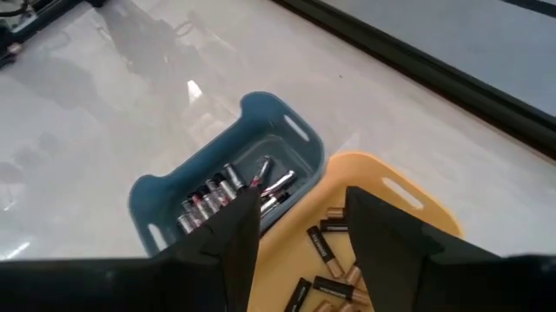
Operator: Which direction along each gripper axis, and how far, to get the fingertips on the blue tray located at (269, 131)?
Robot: left 1.9 centimetres, down 2.2 centimetres, forward 17.8 centimetres
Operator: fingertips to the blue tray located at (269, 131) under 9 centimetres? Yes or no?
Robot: no
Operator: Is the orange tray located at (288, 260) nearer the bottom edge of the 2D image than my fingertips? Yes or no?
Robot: yes
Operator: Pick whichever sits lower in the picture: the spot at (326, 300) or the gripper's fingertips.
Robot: the spot at (326, 300)
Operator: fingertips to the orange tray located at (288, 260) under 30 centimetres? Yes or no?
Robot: yes
